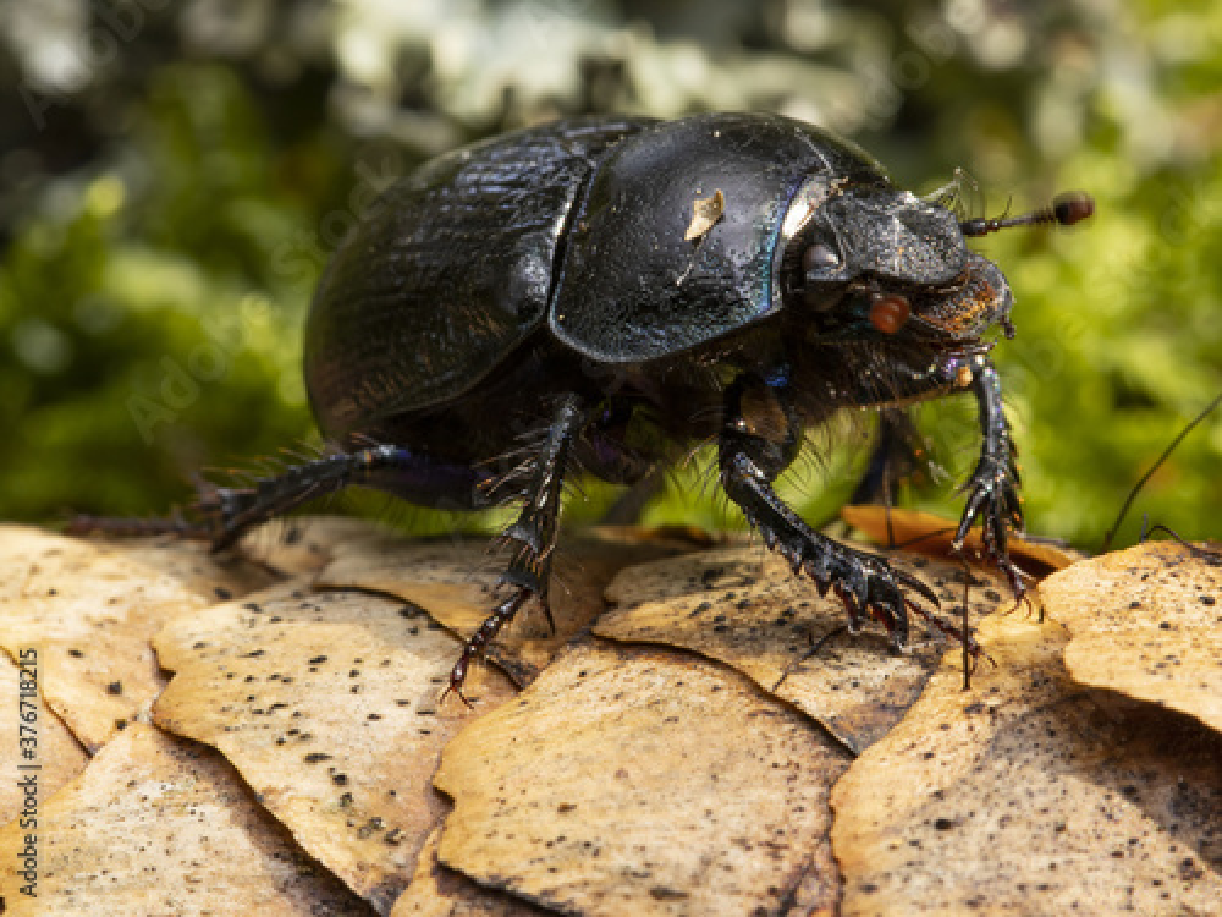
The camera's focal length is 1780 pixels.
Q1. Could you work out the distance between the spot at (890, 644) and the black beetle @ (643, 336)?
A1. 9 mm.

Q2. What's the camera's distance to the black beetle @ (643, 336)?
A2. 38 mm.

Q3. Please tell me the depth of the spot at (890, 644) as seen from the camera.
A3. 32 mm.

